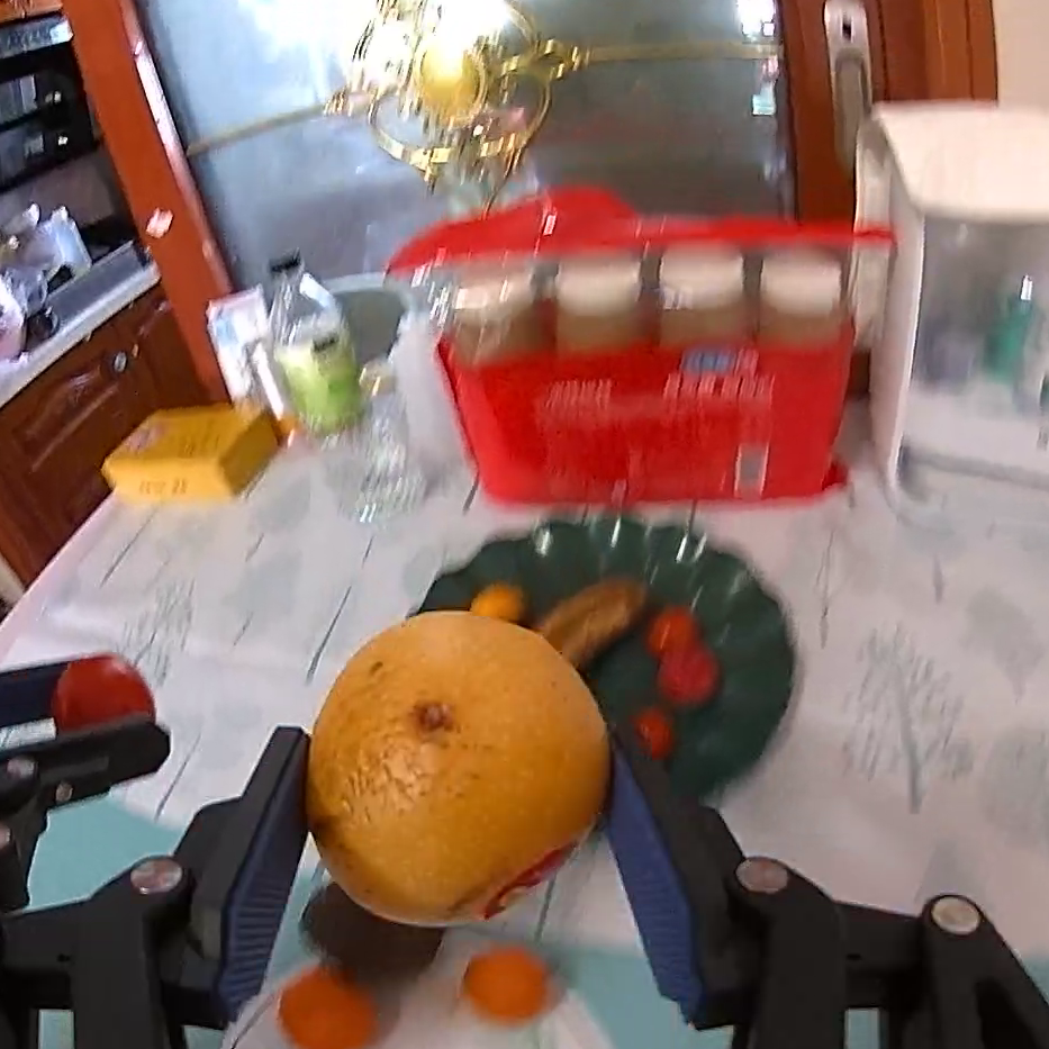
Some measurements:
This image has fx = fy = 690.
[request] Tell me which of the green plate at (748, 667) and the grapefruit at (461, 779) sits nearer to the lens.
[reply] Between the green plate at (748, 667) and the grapefruit at (461, 779), the one more in the foreground is the grapefruit.
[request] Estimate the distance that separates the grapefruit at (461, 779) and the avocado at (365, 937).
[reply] A string stretched from the grapefruit at (461, 779) to the avocado at (365, 937) would measure 22.6 centimetres.
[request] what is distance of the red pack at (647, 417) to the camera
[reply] From the lens, the red pack at (647, 417) is about 44.9 centimetres away.
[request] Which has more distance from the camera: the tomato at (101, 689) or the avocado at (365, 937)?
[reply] Of the avocado at (365, 937) and the tomato at (101, 689), the camera is farther from the avocado.
